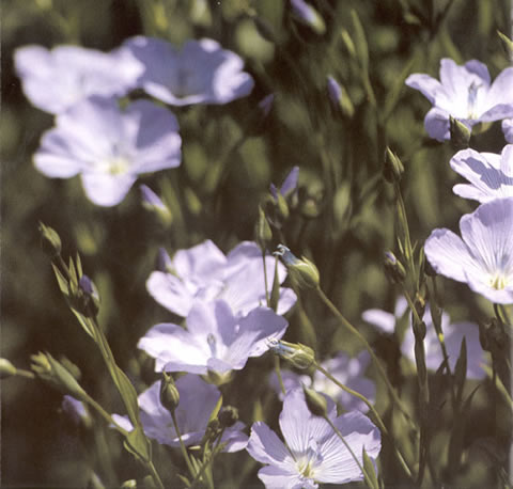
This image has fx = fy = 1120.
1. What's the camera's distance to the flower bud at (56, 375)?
About 19 centimeters from the camera.
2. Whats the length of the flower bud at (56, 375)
1 centimeter, roughly.
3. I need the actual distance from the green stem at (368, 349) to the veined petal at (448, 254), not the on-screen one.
About 2 centimeters apart.
